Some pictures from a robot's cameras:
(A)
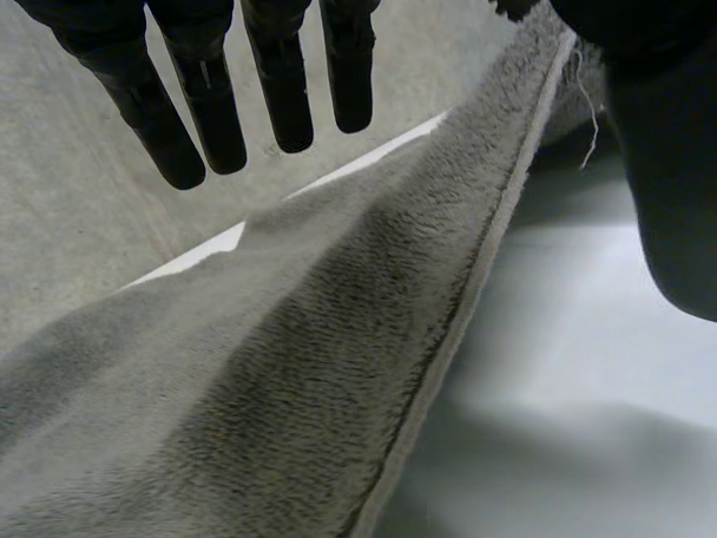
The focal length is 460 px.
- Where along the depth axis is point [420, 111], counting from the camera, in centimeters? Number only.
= 88.2
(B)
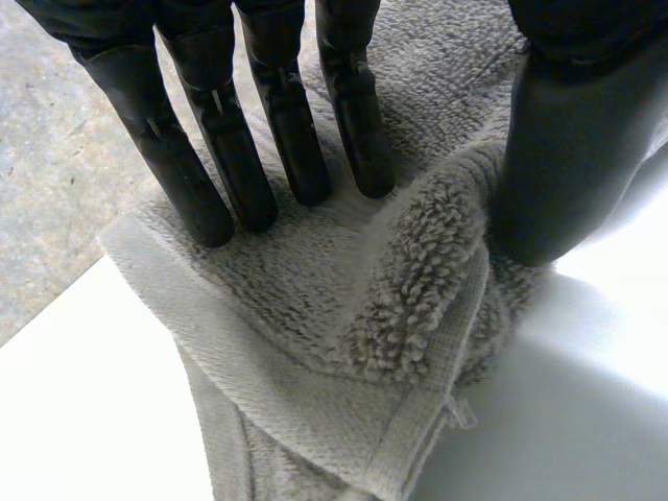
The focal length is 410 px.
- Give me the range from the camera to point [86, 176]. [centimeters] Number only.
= 55.7
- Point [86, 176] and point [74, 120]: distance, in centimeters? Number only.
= 7.4
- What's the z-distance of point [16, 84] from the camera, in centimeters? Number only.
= 50.1
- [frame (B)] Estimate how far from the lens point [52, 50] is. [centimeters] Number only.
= 51.2
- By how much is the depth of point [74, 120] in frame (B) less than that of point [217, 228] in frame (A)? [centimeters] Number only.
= 14.7
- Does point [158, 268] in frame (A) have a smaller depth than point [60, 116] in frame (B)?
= No
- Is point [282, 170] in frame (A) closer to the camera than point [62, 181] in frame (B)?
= No
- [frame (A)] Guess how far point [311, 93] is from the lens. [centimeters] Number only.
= 75.0
